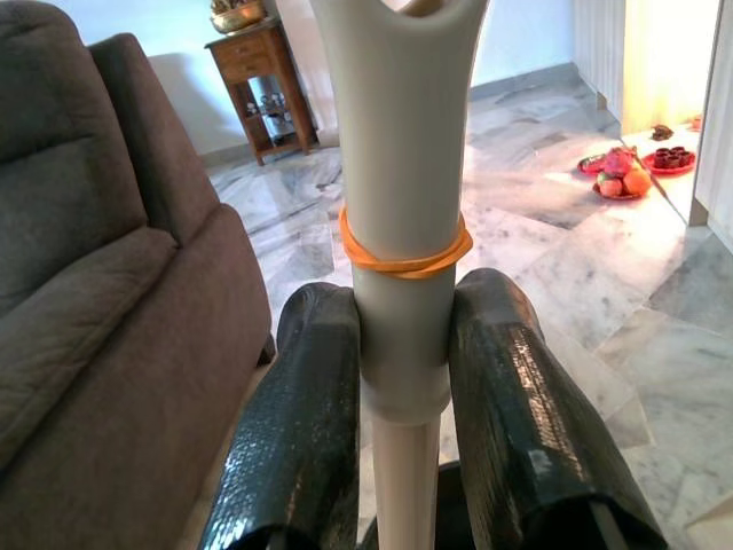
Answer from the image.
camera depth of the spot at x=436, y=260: 0.080 metres
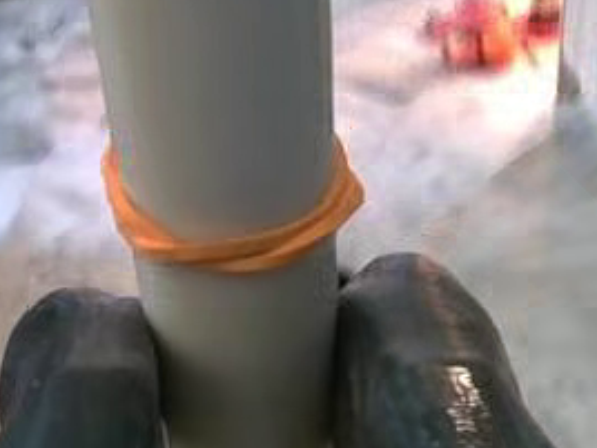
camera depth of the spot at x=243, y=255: 0.080 metres
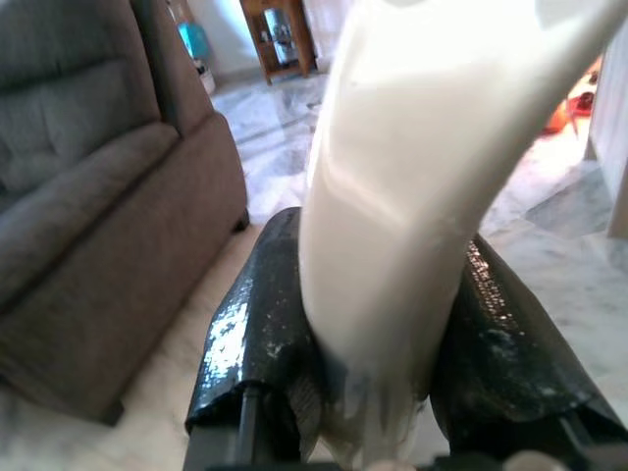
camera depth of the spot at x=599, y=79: 1.227 metres
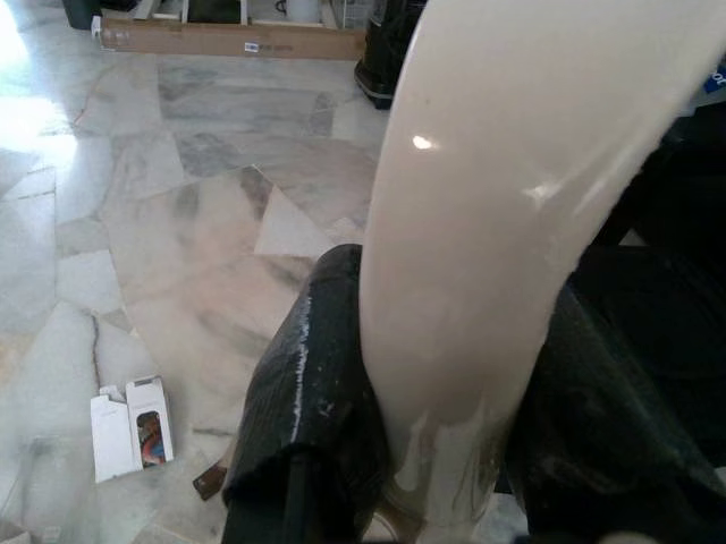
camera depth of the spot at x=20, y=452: 0.748 metres
